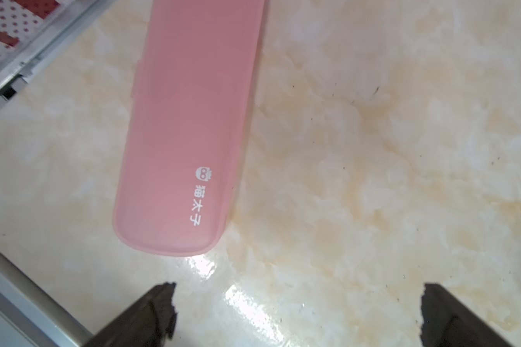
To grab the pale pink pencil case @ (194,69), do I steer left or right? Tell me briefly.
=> Left, judging by the image.
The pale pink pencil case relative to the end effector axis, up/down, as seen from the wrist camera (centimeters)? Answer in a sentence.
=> Shift 5.3 cm up to line up.
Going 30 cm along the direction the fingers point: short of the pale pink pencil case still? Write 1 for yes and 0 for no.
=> 0
